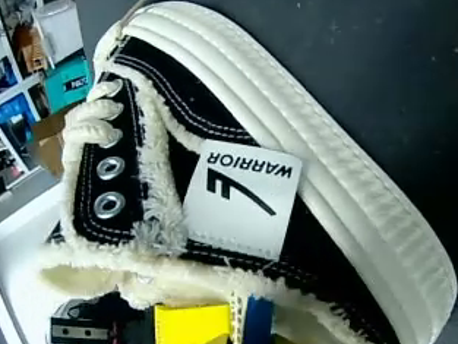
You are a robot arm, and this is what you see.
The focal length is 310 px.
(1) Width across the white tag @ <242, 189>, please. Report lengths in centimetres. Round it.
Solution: 4 centimeters
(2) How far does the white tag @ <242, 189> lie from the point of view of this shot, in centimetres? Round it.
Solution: 10 centimeters
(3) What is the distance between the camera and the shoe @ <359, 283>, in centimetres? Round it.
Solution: 9 centimeters
